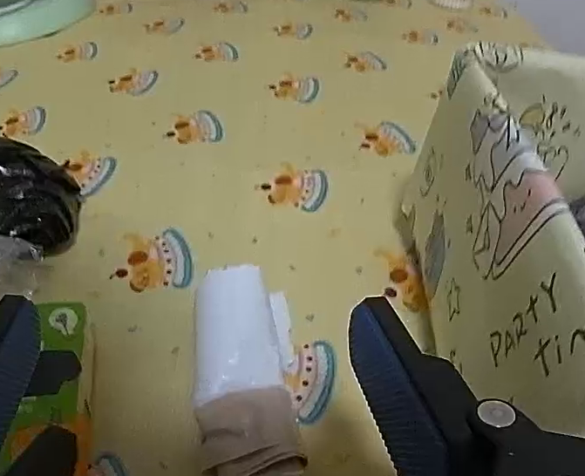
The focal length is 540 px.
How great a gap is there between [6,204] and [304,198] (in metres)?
0.147

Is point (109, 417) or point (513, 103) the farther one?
point (513, 103)

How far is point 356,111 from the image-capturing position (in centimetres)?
35.0

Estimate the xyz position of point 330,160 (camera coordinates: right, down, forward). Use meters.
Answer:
(0.022, -0.043, 0.303)

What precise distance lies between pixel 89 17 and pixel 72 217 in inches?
12.58

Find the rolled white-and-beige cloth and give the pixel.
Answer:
(245, 393)

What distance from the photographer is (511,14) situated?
549 mm

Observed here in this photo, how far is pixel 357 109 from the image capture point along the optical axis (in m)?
0.350

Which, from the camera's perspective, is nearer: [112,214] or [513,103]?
[513,103]

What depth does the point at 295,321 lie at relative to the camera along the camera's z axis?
21.8 cm

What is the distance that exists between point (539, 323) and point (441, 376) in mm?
44

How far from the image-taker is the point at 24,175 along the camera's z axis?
224 millimetres

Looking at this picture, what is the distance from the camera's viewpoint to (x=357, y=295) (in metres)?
0.230

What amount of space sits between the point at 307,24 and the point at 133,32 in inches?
6.23

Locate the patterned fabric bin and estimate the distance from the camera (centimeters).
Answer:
[546,302], 11.6 centimeters

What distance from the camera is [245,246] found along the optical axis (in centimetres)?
24.7

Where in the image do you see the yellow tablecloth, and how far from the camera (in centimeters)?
(241, 127), 32.2 centimeters

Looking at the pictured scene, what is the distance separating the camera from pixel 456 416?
80 mm

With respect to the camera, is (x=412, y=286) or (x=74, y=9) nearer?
(x=412, y=286)

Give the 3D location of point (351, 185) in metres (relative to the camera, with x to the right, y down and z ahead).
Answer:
(0.032, -0.028, 0.288)
